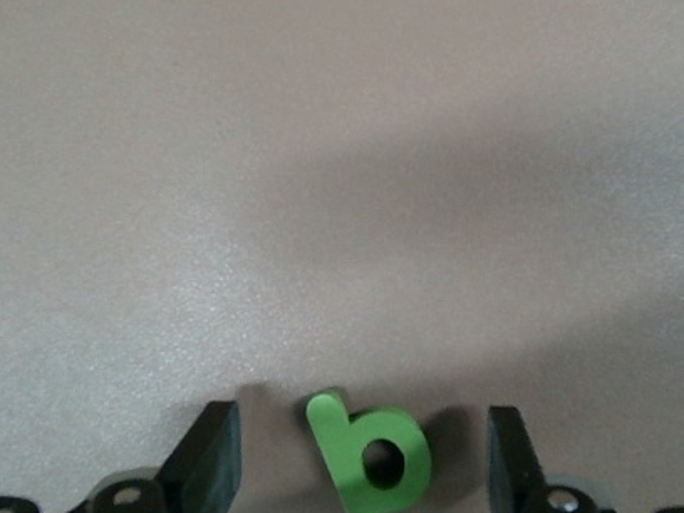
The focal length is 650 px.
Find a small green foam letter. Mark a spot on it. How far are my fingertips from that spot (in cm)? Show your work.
Where the fingertips would meet: pixel (361, 452), depth ≈ 16.4 cm
Small green foam letter: pixel (342, 435), depth ≈ 15.8 cm
Ahead = object depth - fingertip depth = 15.8 - 16.4 = -0.6 cm
Right of the fingertips ≈ -0.4 cm
Down from the fingertips ≈ -0.7 cm
Total distance = sqrt(ahead^2 + right^2 + down^2) = sqrt((-0.6)^2 + (-0.4)^2 + (-0.7)^2) = 1.0 cm
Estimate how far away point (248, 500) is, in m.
0.163
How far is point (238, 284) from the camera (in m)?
0.169
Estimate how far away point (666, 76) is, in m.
0.176
